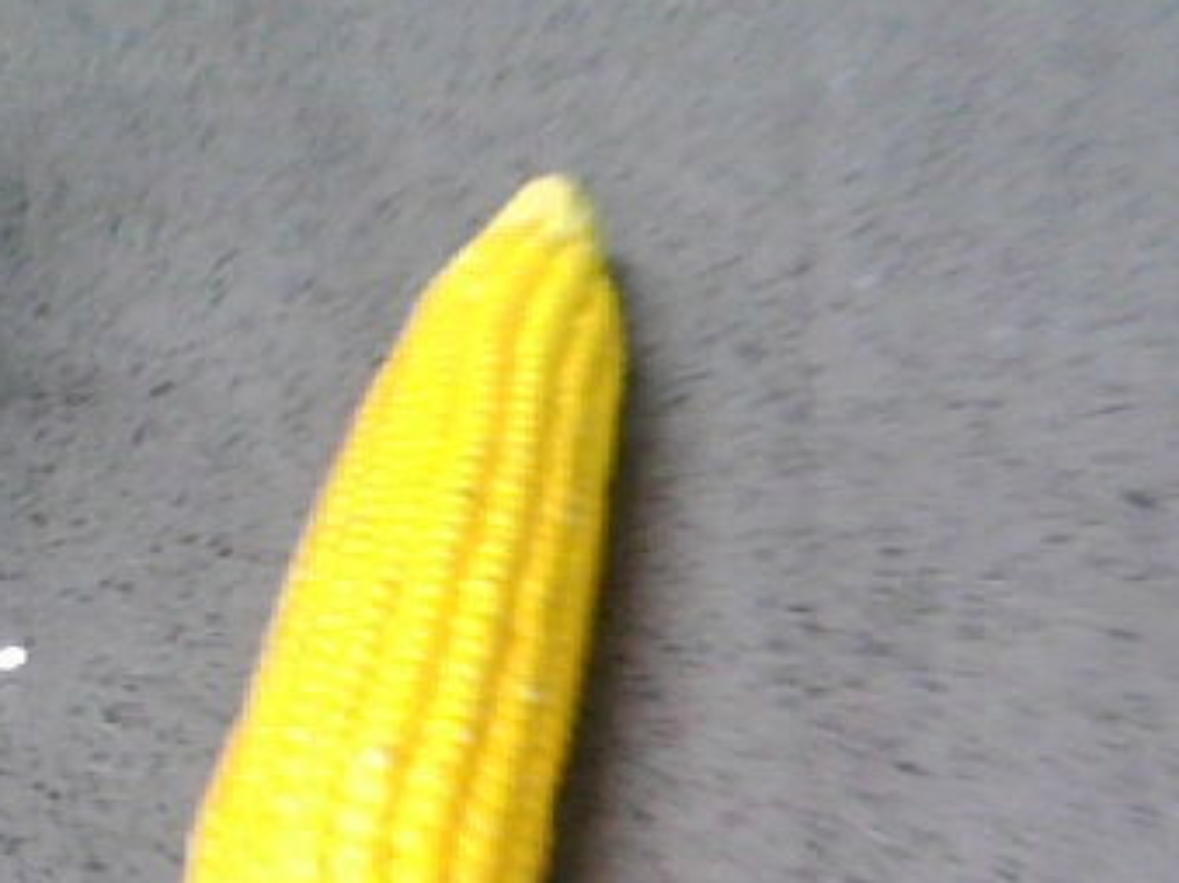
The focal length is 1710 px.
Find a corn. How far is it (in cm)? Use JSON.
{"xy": [370, 843], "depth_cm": 23.7}
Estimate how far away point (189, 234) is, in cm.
38.2
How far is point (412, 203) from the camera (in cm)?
38.9
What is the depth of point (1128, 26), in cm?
42.9
